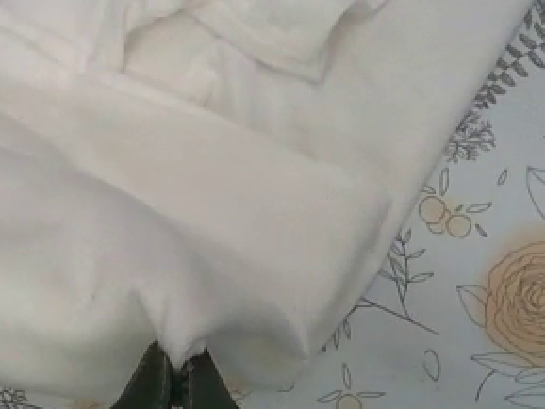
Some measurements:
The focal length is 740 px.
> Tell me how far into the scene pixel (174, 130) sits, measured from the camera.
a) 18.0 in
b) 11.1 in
b)
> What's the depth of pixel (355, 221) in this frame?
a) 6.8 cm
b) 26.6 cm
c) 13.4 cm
b)
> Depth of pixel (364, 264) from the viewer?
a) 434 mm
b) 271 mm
b)
